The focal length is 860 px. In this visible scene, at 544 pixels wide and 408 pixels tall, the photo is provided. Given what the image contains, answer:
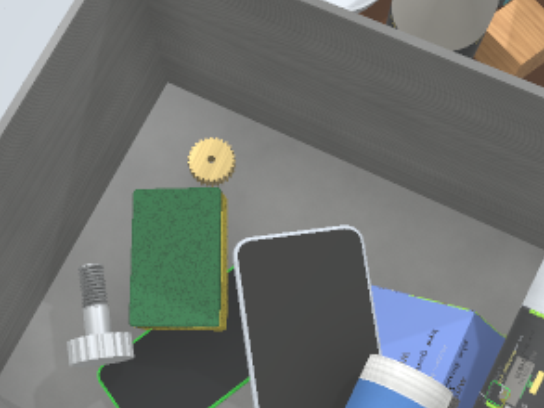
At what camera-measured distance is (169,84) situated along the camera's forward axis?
72.4 cm

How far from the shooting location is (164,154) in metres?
0.705

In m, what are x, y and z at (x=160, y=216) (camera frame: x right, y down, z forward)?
(-0.083, 0.009, 0.639)

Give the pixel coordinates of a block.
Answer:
[520, 38]

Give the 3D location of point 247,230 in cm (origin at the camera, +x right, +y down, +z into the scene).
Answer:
(-2.0, 2.1, 68.6)

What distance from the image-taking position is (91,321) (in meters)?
0.622

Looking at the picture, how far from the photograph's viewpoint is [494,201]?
640 mm

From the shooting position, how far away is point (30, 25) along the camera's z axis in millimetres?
1721

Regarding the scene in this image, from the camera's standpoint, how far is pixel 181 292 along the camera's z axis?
0.625m

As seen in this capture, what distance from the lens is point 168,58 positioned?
0.675 meters

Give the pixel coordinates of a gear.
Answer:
(214, 154)

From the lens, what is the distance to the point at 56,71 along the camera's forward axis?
0.510m
